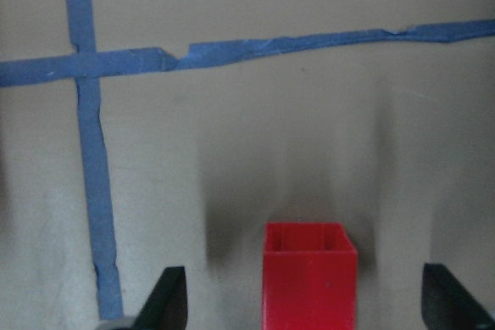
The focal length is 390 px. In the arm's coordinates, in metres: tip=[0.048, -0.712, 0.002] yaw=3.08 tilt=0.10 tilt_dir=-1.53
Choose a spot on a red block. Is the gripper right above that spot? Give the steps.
Red block: at (309, 276)
Where the gripper would land: (302, 277)
Gap right in the picture ≈ 0.001 m
Gap up in the picture ≈ 0.011 m
Picture right, in the arm's axes = (cos(yaw), sin(yaw)) = (cos(3.08), sin(3.08)) = (-0.998, 0.062)
Picture up, in the arm's axes = (-sin(yaw), cos(yaw)) = (-0.062, -0.998)
Move = gap right × picture right + gap up × picture up = 0.001 × (-0.998, 0.062) + 0.011 × (-0.062, -0.998) = (-0.002, -0.011) m
New position = tip + move = (0.048, -0.712) + (-0.002, -0.011) = (0.046, -0.723) m
Length of the move = √((-0.002)² + (-0.011)²) = 0.011 m
Lined up (within 0.02 m)? 0.011 < 0.02, so yes
